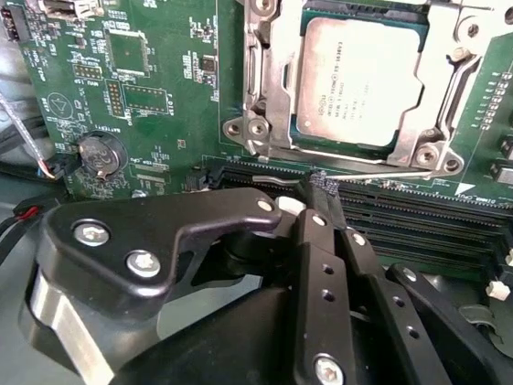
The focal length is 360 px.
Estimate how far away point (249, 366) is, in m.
0.066
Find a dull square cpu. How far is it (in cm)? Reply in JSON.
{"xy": [362, 83], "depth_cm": 13.0}
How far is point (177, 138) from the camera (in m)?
0.167
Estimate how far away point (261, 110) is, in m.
0.149
